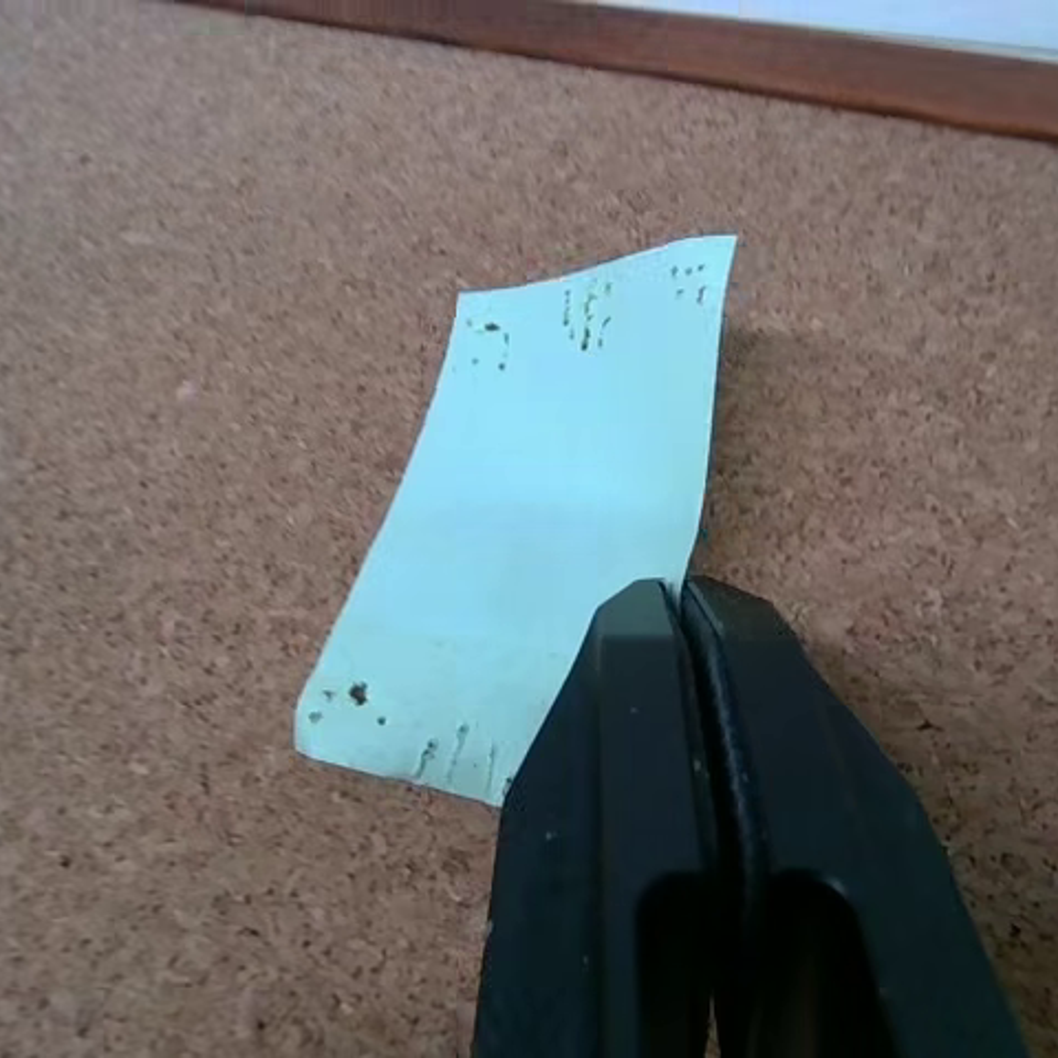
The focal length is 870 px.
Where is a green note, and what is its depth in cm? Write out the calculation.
Position in the image: (530, 519)
Opposite edges: (433, 785), (644, 252)
Span in pixels = √((644 − 433)² + (785 − 252)²) = 573 px
Actual span ≈ 8.0 cm
Depth = focal length × actual span ÷ span in pixels = 870 × 8.0 ÷ 573 = 12.1 cm
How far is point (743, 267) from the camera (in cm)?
13.6
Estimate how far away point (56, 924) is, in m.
0.104
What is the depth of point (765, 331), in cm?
12.9
